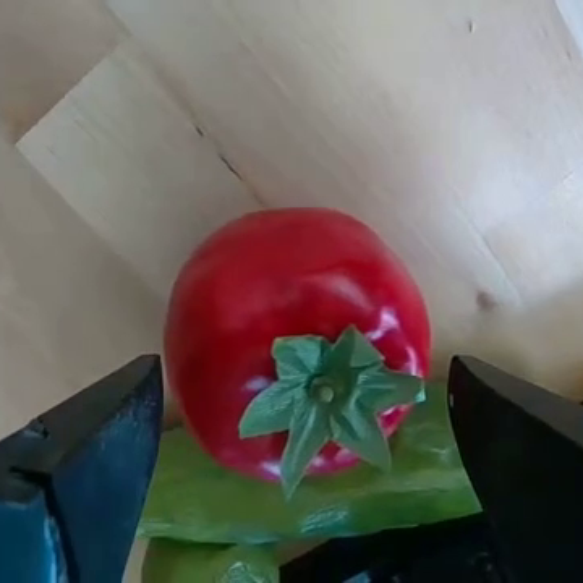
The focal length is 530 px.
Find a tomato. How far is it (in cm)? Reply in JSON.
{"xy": [297, 357], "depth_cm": 10.7}
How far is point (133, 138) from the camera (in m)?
0.150
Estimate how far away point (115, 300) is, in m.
0.170
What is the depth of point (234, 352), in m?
0.110
